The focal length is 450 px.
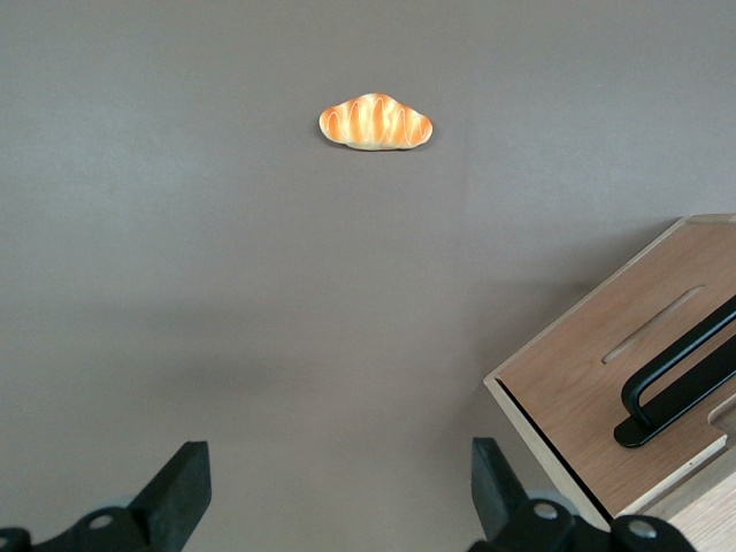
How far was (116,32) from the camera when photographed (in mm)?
537

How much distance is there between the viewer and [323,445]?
0.596m

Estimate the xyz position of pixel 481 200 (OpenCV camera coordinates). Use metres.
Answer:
(0.138, -0.103, 0.560)

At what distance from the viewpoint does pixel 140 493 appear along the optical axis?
114mm

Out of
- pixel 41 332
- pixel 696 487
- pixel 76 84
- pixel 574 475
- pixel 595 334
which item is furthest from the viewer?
pixel 41 332

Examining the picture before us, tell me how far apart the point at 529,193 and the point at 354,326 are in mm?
278

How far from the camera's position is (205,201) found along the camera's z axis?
1.835 ft

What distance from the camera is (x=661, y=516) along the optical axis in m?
0.266

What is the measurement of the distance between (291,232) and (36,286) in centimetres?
33.8

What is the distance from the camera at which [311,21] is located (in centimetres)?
53.6

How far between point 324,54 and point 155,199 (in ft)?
0.906

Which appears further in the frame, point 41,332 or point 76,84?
point 41,332

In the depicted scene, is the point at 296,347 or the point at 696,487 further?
the point at 296,347

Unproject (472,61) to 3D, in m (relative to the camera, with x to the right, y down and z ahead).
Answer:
(0.123, -0.270, 0.543)

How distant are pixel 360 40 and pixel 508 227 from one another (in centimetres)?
29.3

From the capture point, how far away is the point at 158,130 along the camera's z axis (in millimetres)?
549

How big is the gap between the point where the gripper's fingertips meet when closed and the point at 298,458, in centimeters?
47.9

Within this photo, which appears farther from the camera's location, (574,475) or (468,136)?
(468,136)

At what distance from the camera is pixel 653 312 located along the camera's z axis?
440 millimetres

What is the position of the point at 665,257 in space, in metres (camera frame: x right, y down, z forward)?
(0.341, -0.030, 0.514)

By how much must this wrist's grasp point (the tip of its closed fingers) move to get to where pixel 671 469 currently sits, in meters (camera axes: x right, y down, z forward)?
(0.201, 0.066, 0.116)

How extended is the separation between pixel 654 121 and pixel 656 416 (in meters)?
0.406

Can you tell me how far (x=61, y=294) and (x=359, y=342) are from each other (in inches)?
15.34

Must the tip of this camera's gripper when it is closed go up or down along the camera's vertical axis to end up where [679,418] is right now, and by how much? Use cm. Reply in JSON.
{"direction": "down", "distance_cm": 4.1}

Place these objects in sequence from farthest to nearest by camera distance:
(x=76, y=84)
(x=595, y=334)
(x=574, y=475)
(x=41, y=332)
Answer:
(x=41, y=332)
(x=76, y=84)
(x=595, y=334)
(x=574, y=475)

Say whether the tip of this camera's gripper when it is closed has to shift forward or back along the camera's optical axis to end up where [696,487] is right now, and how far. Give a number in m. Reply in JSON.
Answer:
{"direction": "forward", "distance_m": 0.102}

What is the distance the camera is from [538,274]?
570mm
